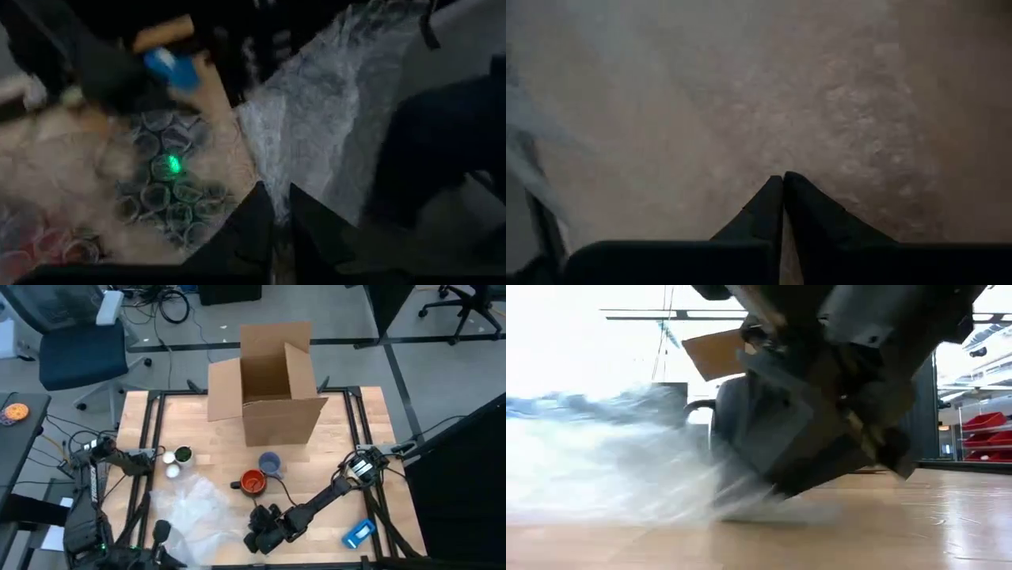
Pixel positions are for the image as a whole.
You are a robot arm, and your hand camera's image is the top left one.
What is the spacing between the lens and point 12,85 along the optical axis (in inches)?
30.59

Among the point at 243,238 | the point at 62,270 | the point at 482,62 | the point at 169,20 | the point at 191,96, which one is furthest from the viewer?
the point at 482,62

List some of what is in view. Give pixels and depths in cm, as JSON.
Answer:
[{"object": "bubble wrap", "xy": [273, 181], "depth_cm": 10.3}]

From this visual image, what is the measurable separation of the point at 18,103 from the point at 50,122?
0.137 m

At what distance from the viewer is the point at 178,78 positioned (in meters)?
0.663

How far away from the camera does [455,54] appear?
1611 millimetres

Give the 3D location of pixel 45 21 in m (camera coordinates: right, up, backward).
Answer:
(-0.244, 0.142, -0.364)

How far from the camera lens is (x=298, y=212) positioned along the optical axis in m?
0.081

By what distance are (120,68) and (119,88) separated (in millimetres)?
26

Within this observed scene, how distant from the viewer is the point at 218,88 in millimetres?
655

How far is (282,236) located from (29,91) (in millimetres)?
835

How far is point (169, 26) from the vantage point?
0.810m

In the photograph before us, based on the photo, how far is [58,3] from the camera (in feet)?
1.255

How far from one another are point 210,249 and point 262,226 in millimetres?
14

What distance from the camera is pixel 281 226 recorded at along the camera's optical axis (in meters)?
0.092

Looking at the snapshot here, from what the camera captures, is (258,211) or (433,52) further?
(433,52)

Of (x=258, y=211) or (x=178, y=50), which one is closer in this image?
(x=258, y=211)

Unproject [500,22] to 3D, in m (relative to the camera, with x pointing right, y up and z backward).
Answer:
(1.297, 0.628, -1.693)
